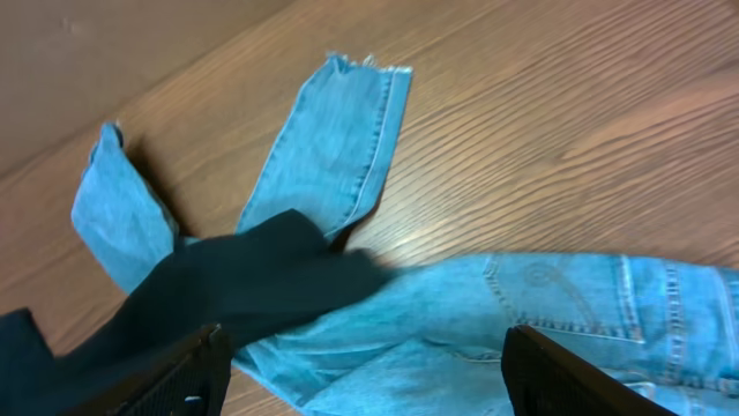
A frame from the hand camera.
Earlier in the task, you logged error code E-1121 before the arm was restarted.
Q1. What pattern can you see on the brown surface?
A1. It has a streaky wood grain pattern.

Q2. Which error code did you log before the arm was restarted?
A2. E-1121

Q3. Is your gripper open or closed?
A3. My gripper is open, with a gap between its two fingers.

Q4. Point (441,399) and point (374,283): which is further from the camera?
A4. point (374,283)

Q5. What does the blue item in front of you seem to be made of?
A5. Denim fabric

